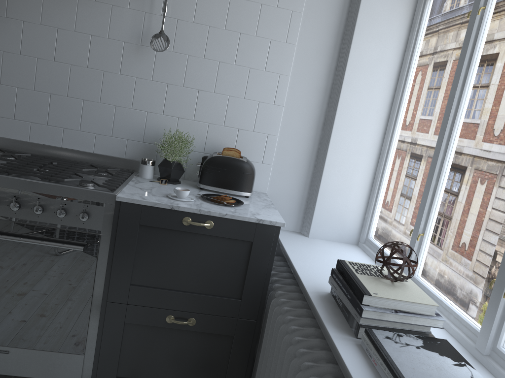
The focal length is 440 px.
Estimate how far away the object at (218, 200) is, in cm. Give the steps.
Opposite edges: (204, 198), (235, 200)
Real size: about 14.4 cm
Size in the image = sqrt((235 - 204)^2 + (200 - 198)^2) = 31 px
Depth = focal length * real size / size in the image = 440 * 14.4 / 31 = 204.4 cm
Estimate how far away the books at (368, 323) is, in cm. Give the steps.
Opposite edges: (330, 291), (433, 335)
Real size: about 40.5 cm
Size in the image = sqrt((433 - 330)^2 + (335 - 291)^2) = 112 px
Depth = focal length * real size / size in the image = 440 * 40.5 / 112 = 159.1 cm
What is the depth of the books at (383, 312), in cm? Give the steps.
Opposite edges: (329, 279), (442, 328)
Real size: about 44.2 cm
Size in the image = sqrt((442 - 329)^2 + (328 - 279)^2) = 123 px
Depth = focal length * real size / size in the image = 440 * 44.2 / 123 = 158.1 cm
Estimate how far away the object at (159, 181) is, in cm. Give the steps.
Opposite edges: (148, 180), (167, 182)
Real size: about 9.6 cm
Size in the image = sqrt((167 - 148)^2 + (182 - 180)^2) = 19 px
Depth = focal length * real size / size in the image = 440 * 9.6 / 19 = 222.3 cm
